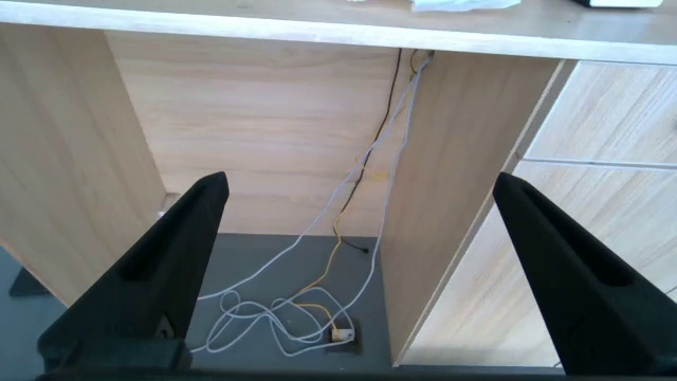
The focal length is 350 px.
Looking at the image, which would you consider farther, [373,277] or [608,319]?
[373,277]

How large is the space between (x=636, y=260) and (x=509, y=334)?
344 mm

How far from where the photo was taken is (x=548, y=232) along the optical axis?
101 mm

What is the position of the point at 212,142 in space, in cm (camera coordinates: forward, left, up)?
(103.5, 37.4, 16.5)

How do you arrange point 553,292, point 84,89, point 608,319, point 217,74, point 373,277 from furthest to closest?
point 373,277
point 217,74
point 84,89
point 553,292
point 608,319

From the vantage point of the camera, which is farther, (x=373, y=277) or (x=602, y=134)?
(x=373, y=277)

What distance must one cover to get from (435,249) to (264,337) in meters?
0.669

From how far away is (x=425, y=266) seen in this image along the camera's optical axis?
78.1 centimetres

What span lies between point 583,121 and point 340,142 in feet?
2.276

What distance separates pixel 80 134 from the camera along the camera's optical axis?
29.75 inches

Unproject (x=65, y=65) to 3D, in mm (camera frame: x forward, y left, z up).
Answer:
(705, 555, 271)

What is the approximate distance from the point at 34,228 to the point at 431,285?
78.7 centimetres

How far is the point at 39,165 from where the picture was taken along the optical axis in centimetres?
65.7

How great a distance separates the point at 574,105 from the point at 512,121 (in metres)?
0.074

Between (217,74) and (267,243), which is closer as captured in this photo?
(217,74)

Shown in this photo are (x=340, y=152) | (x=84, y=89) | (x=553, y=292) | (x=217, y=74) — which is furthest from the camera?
(x=340, y=152)

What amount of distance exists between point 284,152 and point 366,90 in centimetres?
31.5

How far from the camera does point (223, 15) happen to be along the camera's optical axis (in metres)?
0.289

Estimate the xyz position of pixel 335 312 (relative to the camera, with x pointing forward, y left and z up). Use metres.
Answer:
(1.158, 0.008, -0.379)

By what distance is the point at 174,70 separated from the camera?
87.6 cm

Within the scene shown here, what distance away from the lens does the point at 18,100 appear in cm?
60.9

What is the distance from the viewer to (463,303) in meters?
0.727

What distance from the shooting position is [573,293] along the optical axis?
0.089m
